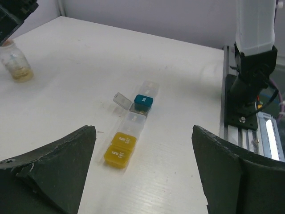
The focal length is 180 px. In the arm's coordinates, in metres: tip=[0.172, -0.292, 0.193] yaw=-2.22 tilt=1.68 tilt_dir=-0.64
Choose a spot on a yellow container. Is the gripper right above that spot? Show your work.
Yellow container: at (120, 150)
Going straight down, the gripper lands at: (136, 200)
Offset right in the image ≈ -0.032 m
Offset up in the image ≈ 0.071 m
Image right, in the arm's axes = (cos(yaw), sin(yaw)) = (cos(-2.22), sin(-2.22)) = (-0.605, -0.797)
Image up, in the arm's axes = (-sin(yaw), cos(yaw)) = (0.797, -0.605)
Move = offset right × image right + offset up × image up = -0.032 × (-0.605, -0.797) + 0.071 × (0.797, -0.605) = (0.076, -0.017) m
Target = tip + move = (0.172, -0.292) + (0.076, -0.017) = (0.248, -0.309) m
Length of the move = √(0.076² + (-0.017)²) = 0.078 m
Lined up (within 0.02 m)? 0.078 ≥ 0.02, so no
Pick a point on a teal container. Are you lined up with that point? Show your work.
Teal container: at (143, 101)
Going straight down, the gripper lands at: (136, 200)
Offset right in the image ≈ 0.007 m
Offset up in the image ≈ 0.195 m
Image right, in the arm's axes = (cos(yaw), sin(yaw)) = (cos(-2.22), sin(-2.22)) = (-0.605, -0.797)
Image up, in the arm's axes = (-sin(yaw), cos(yaw)) = (0.797, -0.605)
Move = offset right × image right + offset up × image up = 0.007 × (-0.605, -0.797) + 0.195 × (0.797, -0.605) = (0.151, -0.124) m
Target = tip + move = (0.172, -0.292) + (0.151, -0.124) = (0.323, -0.416) m
Length of the move = √(0.151² + (-0.124)²) = 0.195 m
Lined up (within 0.02 m)? 0.195 ≥ 0.02, so no
